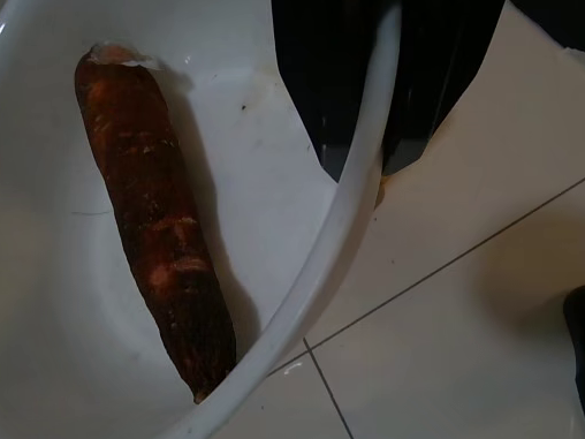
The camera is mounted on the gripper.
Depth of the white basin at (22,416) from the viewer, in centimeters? About 12.6 cm from the camera.
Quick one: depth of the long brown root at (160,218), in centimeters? Around 12.9 cm.
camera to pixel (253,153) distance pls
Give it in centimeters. Estimated at 14.3 cm.
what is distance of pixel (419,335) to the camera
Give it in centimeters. 61.6 cm from the camera.
